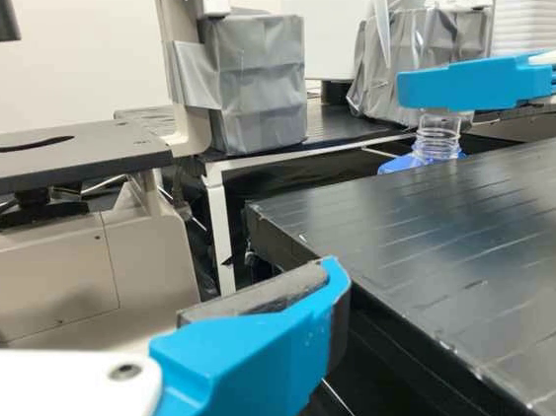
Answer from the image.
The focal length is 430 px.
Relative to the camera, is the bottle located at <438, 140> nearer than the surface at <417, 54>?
Yes.
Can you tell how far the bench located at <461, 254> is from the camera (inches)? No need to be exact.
7 inches.
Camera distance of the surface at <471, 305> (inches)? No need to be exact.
6 inches.
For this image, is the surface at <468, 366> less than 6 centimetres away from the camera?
No.
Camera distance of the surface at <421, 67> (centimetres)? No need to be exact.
43 centimetres.
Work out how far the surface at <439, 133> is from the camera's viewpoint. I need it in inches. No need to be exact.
14 inches.
